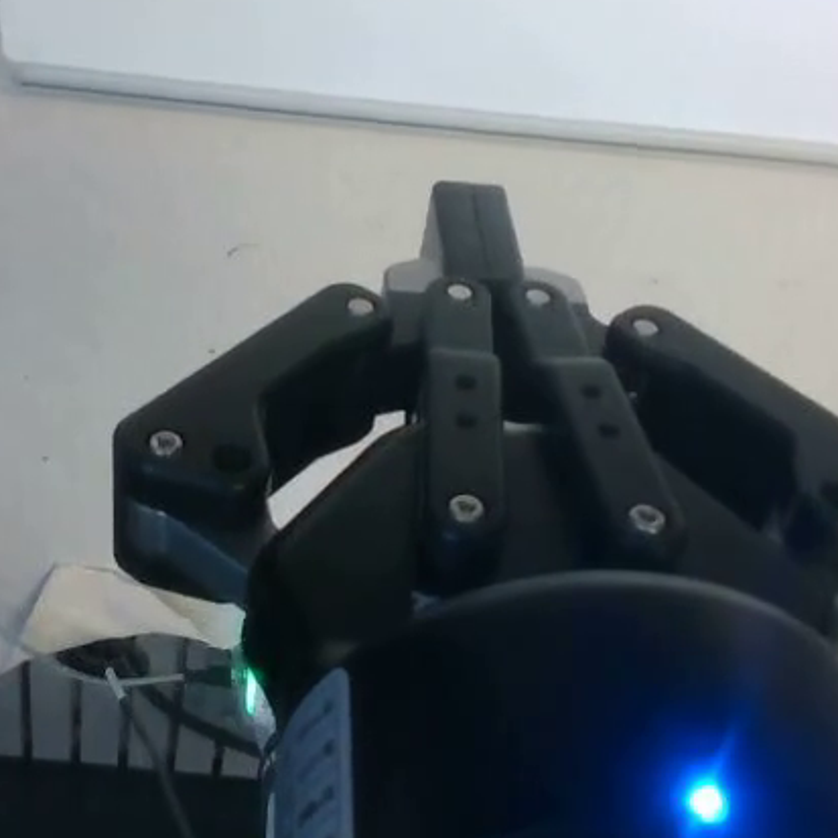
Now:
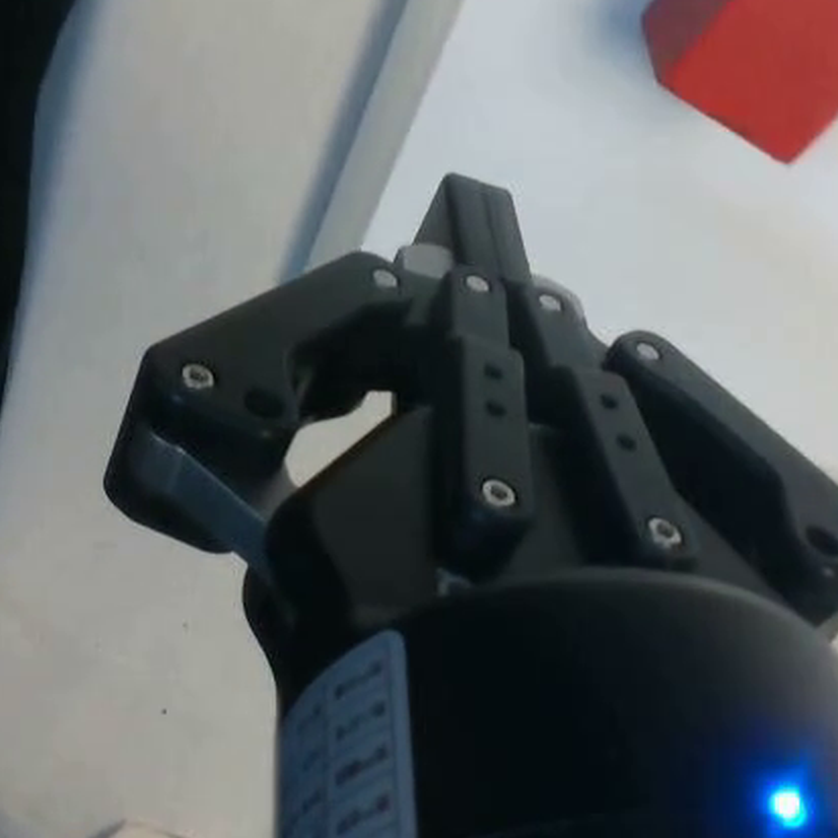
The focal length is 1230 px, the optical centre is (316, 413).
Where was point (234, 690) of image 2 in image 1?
[89, 426]
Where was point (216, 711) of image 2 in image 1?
[82, 447]
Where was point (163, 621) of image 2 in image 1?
[7, 376]
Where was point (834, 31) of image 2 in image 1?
out of view
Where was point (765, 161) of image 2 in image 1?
out of view
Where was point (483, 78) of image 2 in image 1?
out of view
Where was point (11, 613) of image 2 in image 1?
out of view
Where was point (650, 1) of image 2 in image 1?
out of view
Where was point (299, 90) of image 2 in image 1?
out of view
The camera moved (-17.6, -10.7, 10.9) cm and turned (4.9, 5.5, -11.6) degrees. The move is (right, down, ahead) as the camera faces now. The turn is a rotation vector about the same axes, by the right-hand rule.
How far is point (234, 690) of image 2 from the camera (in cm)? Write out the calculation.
Match in image 1: (89, 426)
Lens distortion: small
Without the rotation = (89, 426) rotated by (-4.9, -5.5, 11.6) degrees = (-45, 473)
Disparity in x = -45 − 234 = -279 px
Pixels from centre = -45 − 316 = -361 px
Depth = (focal length × move right − pixels from centre × move ahead) / disparity = (1230 × (-17.6) − (-361) × 10.9) / (-279) = (-21648 − (-3934.9)) / (-279) = -17713.1 / (-279) = 63.5 cm
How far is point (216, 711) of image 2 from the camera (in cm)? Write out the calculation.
Match in image 1: (82, 447)
Lens distortion: small
Without the rotation = (82, 447) rotated by (-4.9, -5.5, 11.6) degrees = (-57, 493)
Disparity in x = -57 − 216 = -273 px
Pixels from centre = -57 − 316 = -373 px
Depth = (focal length × move right − pixels from centre × move ahead) / disparity = (1230 × (-17.6) − (-373) × 10.9) / (-273) = (-21648 − (-4065.7)) / (-273) = -17582.3 / (-273) = 64.4 cm
